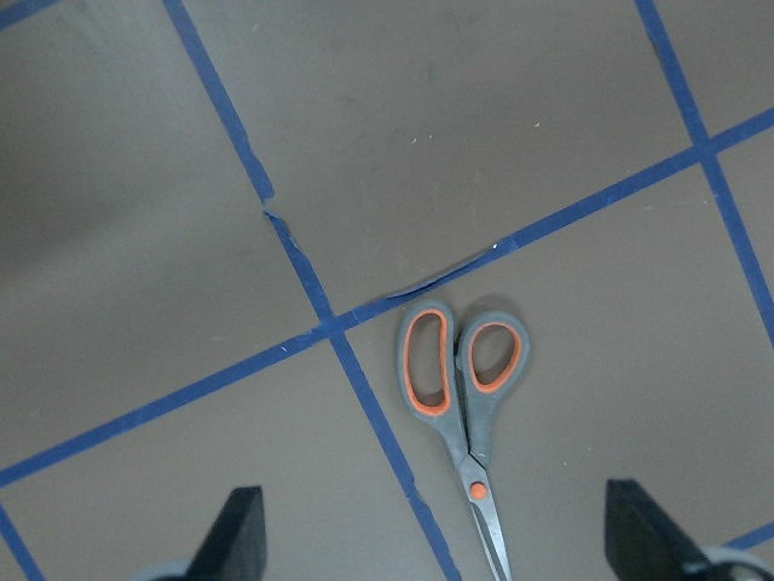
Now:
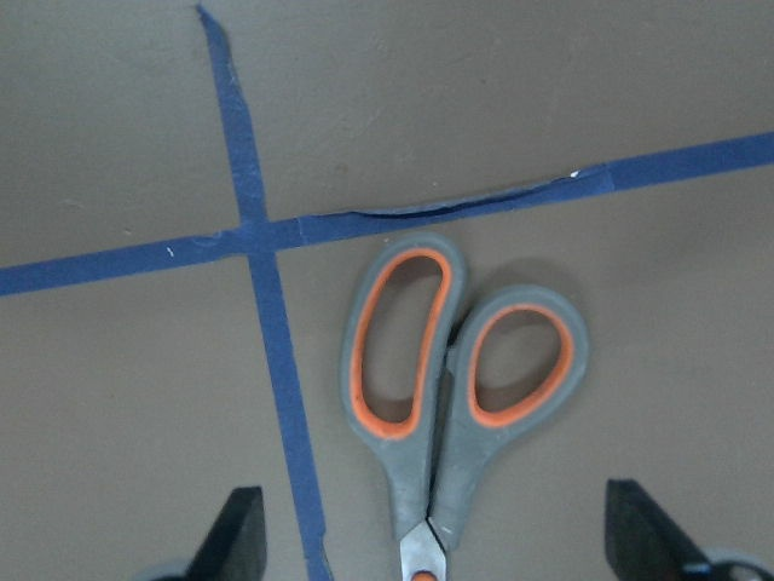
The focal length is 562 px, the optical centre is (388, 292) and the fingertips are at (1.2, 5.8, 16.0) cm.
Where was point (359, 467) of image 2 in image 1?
[424, 436]
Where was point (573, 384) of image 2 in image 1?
[526, 356]
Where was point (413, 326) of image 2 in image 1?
[432, 351]
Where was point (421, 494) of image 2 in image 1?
[462, 439]
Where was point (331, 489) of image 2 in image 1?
[411, 453]
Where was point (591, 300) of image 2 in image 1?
[523, 310]
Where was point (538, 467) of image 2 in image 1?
[521, 406]
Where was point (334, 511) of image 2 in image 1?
[416, 465]
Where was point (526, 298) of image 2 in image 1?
[488, 319]
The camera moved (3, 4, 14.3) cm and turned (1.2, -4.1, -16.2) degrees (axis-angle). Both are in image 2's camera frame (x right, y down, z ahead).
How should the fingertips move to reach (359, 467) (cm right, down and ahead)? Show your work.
Same point in image 1: (424, 436)
Lens distortion: small
Corrected for the turn = (424, 436) rotated by (-1.2, 4.1, 16.2) degrees = (421, 459)
Shift in x = 421 - 359 = 62 px
Pixels from centre = 421 - 388 = 33 px
Depth = (focal length × move right - pixels from centre × move ahead) / shift = (562 × 3 - 33 × 14.3) / 62 = (1686 - 471.9) / 62 = 1214.1 / 62 = 19.6 cm
Right of the camera = (x - centre x) × depth / focal length = (359 - 388) × 19.6 / 562 = -1.0 cm
Down from the camera = (y - centre y) × depth / focal length = (467 - 292) × 19.6 / 562 = 6.1 cm
Offset = (right, down, depth) - fingertips = (-1.0, 6.1, 19.6) - (1.2, 5.8, 16.0) = (-2.2, 0.3, 3.6) cm
Between the fingers? no
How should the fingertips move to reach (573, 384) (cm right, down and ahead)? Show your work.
Same point in image 1: (526, 356)
Lens distortion: small
Corrected for the turn = (526, 356) rotated by (-1.2, 4.1, 16.2) degrees = (544, 412)
Shift in x = 544 - 573 = -29 px
Pixels from centre = 544 - 388 = 156 px
Depth = (focal length × move right - pixels from centre × move ahead) / shift = (562 × 3 - 156 × 14.3) / (-29) = (1686 - 2230.8) / (-29) = -544.8 / (-29) = 18.8 cm
Right of the camera = (x - centre x) × depth / focal length = (573 - 388) × 18.8 / 562 = 6.2 cm
Down from the camera = (y - centre y) × depth / focal length = (384 - 292) × 18.8 / 562 = 3.1 cm
Offset = (right, down, depth) - fingertips = (6.2, 3.1, 18.8) - (1.2, 5.8, 16.0) = (5.0, -2.7, 2.8) cm
Between the fingers? no
